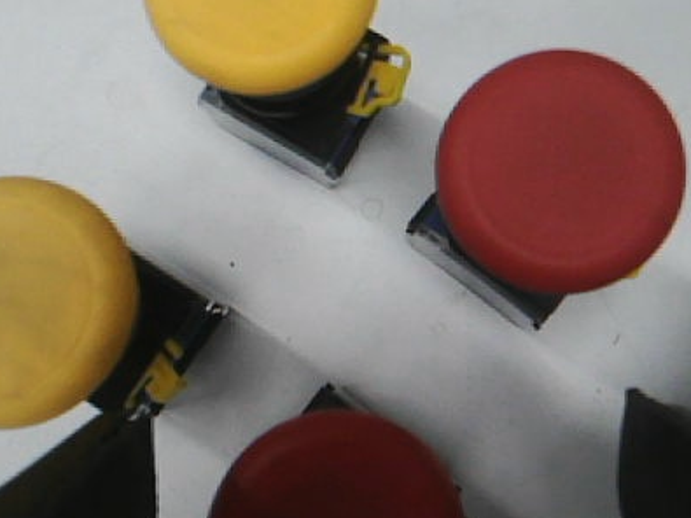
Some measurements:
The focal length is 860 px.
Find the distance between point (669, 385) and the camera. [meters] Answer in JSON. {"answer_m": 0.198}
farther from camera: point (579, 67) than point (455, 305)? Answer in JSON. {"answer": false}
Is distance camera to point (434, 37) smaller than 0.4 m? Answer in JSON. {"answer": true}
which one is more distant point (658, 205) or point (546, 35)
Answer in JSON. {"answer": "point (546, 35)"}
